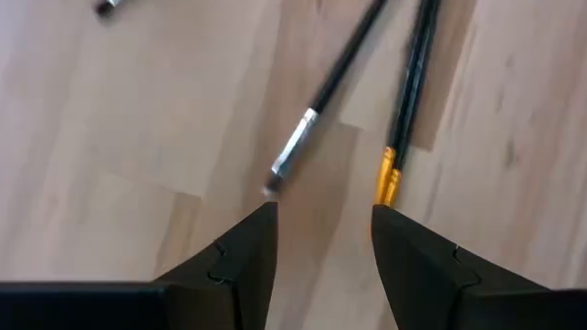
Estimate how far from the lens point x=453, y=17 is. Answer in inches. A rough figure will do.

6 in or so.

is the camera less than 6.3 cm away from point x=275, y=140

Nope

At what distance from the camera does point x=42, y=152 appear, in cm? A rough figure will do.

It's roughly 13 cm from the lens.

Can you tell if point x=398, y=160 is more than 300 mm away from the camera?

Nope

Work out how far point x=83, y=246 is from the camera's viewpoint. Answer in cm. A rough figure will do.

About 13 cm.

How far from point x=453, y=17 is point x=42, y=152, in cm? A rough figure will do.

Just about 18 cm.

